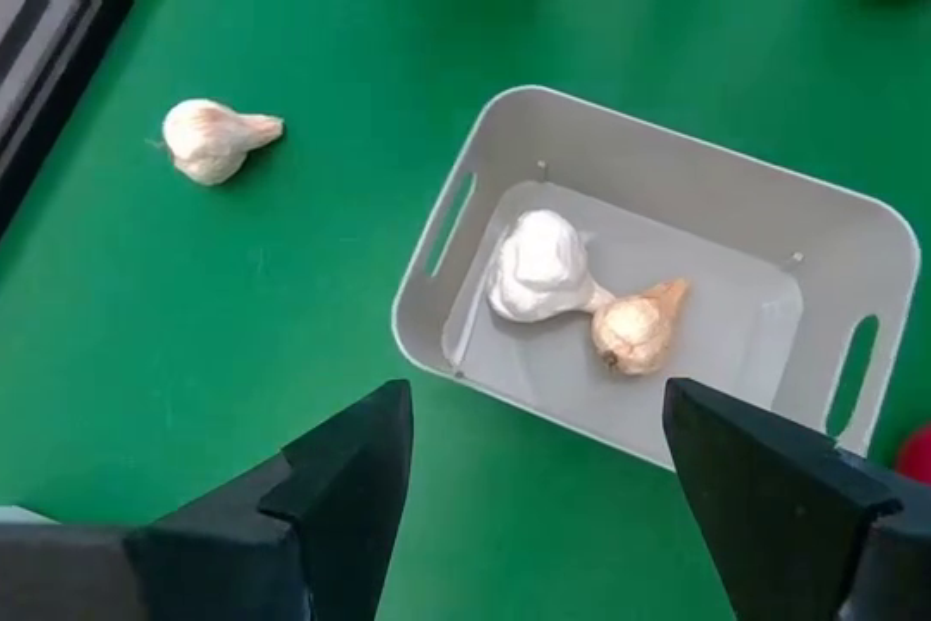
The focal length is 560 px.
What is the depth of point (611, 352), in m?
0.275
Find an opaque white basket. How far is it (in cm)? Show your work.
Pixel: (826, 218)
Endpoints: (429, 218), (889, 373)
Apparent size = sqrt((889 - 429)^2 + (373 - 218)^2) = 485 px
Real size: about 19.9 cm
Distance = focal length * real size / apparent size = 560 * 19.9 / 485 = 23.0 cm
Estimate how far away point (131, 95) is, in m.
0.360
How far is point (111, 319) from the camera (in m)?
0.329
